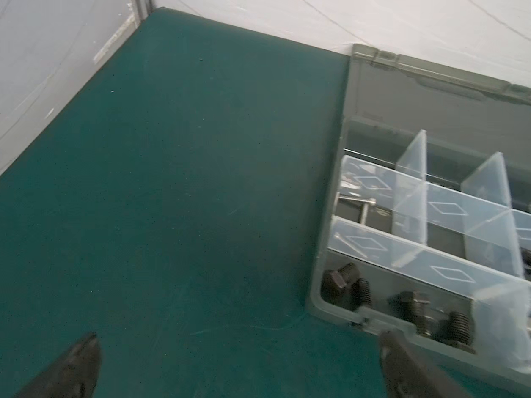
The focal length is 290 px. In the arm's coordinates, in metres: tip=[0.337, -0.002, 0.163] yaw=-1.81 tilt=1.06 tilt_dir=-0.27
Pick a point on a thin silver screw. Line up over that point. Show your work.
Thin silver screw: at (362, 200)
Spot straight below the gripper: (227, 378)
Error right in the picture ≈ 0.141 m
Error up in the picture ≈ 0.149 m
Picture right, in the arm's axes = (cos(yaw), sin(yaw)) = (cos(-1.81), sin(-1.81)) = (-0.237, -0.972)
Picture up, in the arm's axes = (-sin(yaw), cos(yaw)) = (0.972, -0.237)
Move = error right × picture right + error up × picture up = 0.141 × (-0.237, -0.972) + 0.149 × (0.972, -0.237) = (0.111, -0.172) m
Goal = tip + move = (0.337, -0.002) + (0.111, -0.172) = (0.448, -0.174) m
Distance to move = √(0.111² + (-0.172)²) = 0.205 m
Lined up already (within 0.02 m)? 0.205 ≥ 0.02, so no
